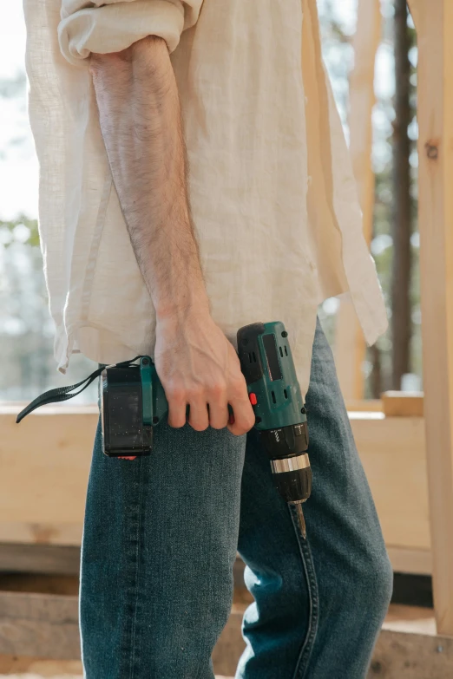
Operator: From the camera, how far is the cordless drill at (266, 401)? A rough figure will do. Reply in plain English.
Robot: 97 cm or so.
Operator: what is distance of the spot at pixel (96, 577) to the camera
A rough figure will do. Reply in plain English.
Robot: The camera is 96 cm from the spot at pixel (96, 577).
Operator: What's the distance to the strap loop at (66, 391) from the camera position? A rough figure will do. Reply in plain English.
Robot: Depth: 100 cm.
Operator: In the actual world, the strap loop at (66, 391) is how far from the cordless drill at (266, 401)? A rough figure will do. Reply in plain English.
Robot: Just about 21 cm.
